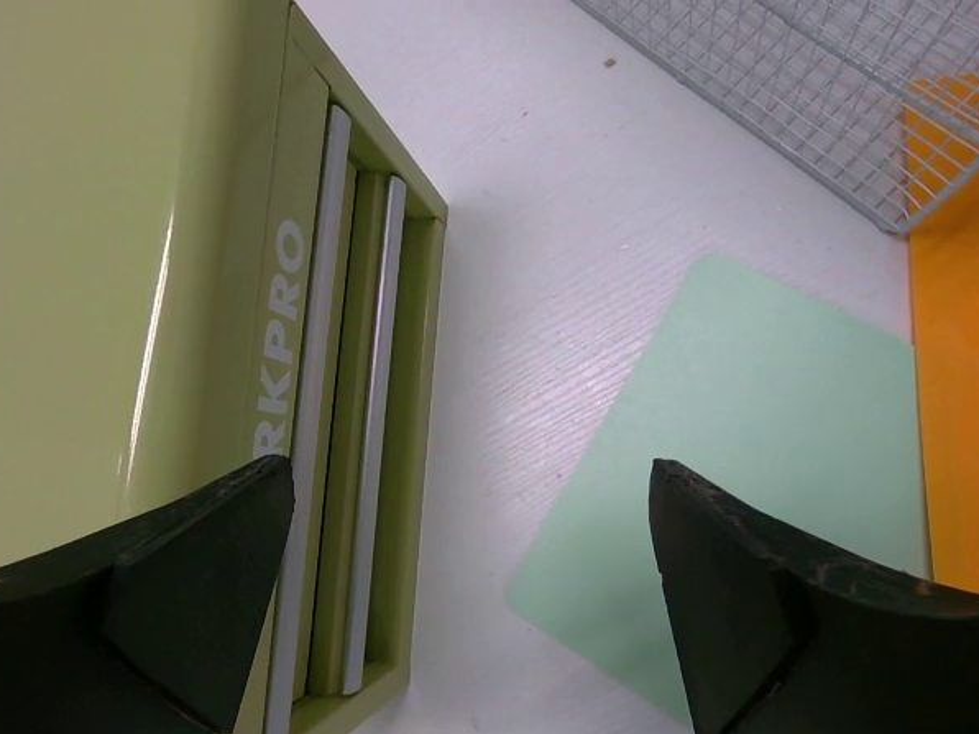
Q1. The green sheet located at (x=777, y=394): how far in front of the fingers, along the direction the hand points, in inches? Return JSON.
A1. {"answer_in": 5.1}

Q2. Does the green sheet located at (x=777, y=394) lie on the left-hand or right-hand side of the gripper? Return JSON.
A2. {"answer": "right"}

